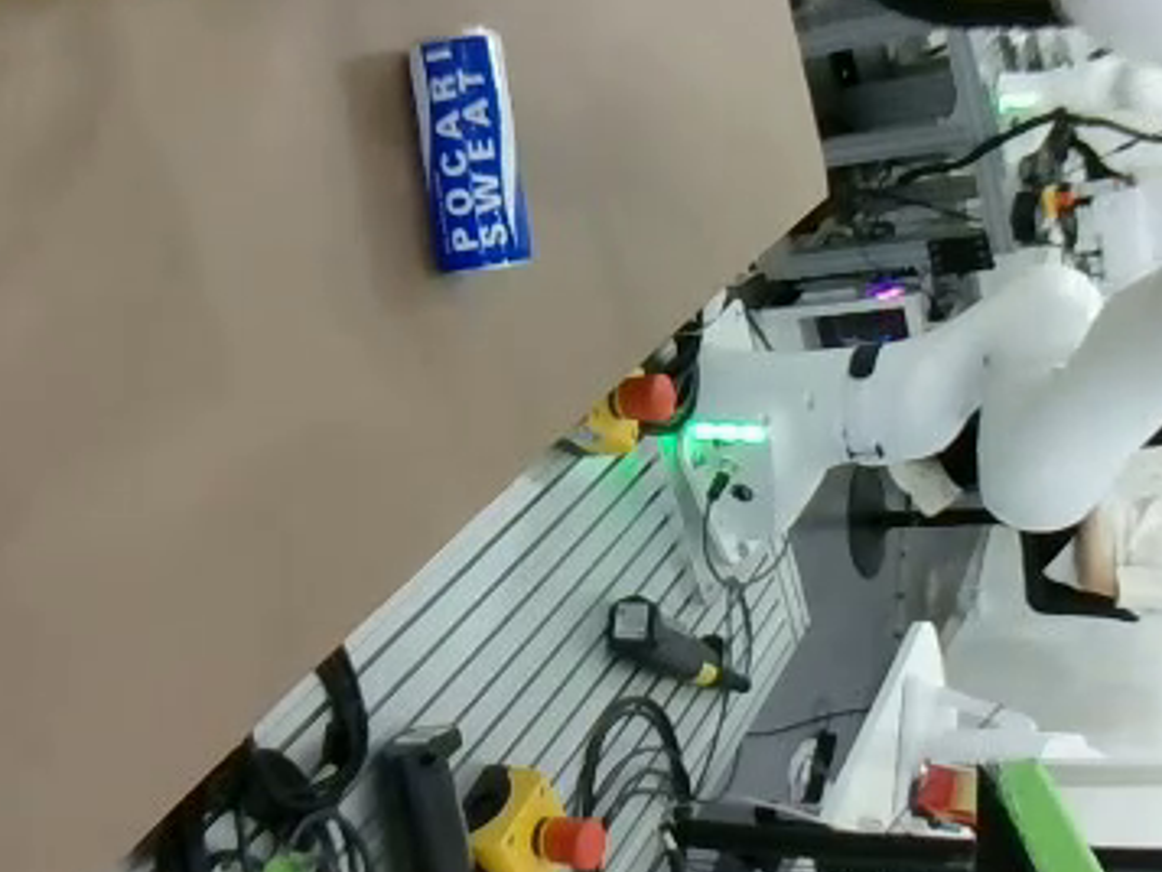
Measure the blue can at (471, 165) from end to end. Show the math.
Actual size: about 13.1 cm
Edge pixels: (454, 35), (485, 268)
Size in pixels = sqrt((485 - 454)^2 + (268 - 35)^2) = 235 px
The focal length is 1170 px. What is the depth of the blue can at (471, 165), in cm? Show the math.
Depth = focal length * actual size / size in pixels = 1170 * 13.1 / 235 = 65.2 cm
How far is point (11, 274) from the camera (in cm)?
41.6
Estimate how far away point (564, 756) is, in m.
0.985
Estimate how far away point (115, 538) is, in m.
0.466
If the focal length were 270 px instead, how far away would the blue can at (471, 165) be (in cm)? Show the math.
Depth = focal length * actual size / size in pixels = 270 * 13.1 / 235 = 15.1 cm
